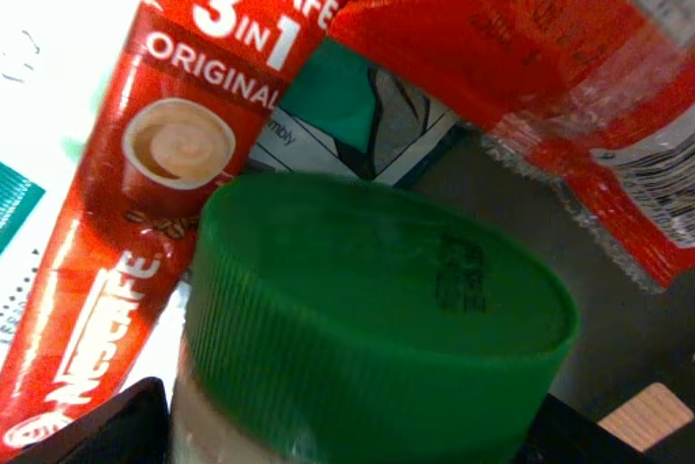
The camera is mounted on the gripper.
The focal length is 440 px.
> left or right of the jaws: the barcode located at (x=691, y=184)
A: left
B: right
B: right
> Gripper-to-red foil pouch located at (x=215, y=53) alignment offset, please.
A: left by 18 mm, up by 69 mm
B: left by 18 mm, down by 69 mm
A: left by 18 mm, up by 69 mm
> How far ahead of the fingertips, in the direction they point, is the red foil pouch located at (x=215, y=53) (millimetres)?
9 mm.
> How much approach distance remains between the fingertips and the barcode located at (x=691, y=184) (millimetres)?
18 mm.
> wrist cam says up or down from the tool axis for the barcode located at (x=691, y=184)?
A: up
B: down
A: up
